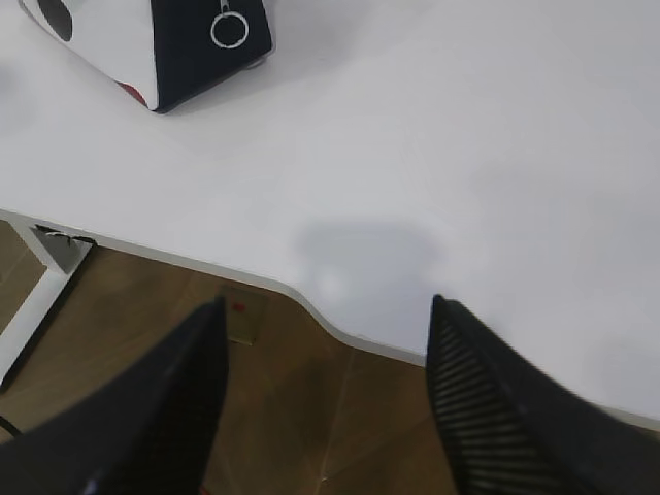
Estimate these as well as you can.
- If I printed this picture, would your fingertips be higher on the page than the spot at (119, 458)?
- yes
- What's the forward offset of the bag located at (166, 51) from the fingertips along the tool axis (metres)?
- approximately 0.322 metres
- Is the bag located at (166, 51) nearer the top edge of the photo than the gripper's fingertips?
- yes
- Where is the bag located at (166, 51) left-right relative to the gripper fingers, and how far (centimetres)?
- 11.9 centimetres left
